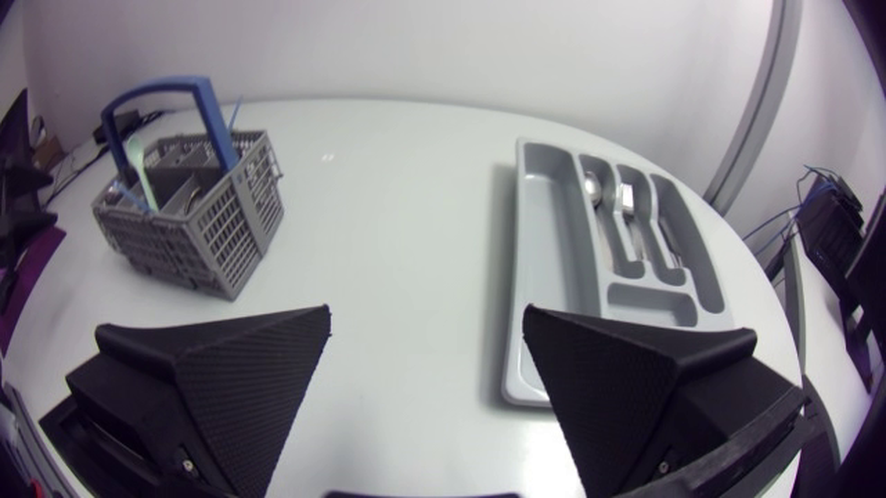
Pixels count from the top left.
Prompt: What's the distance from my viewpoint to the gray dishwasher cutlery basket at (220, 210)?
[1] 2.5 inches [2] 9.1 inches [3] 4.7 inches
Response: 2

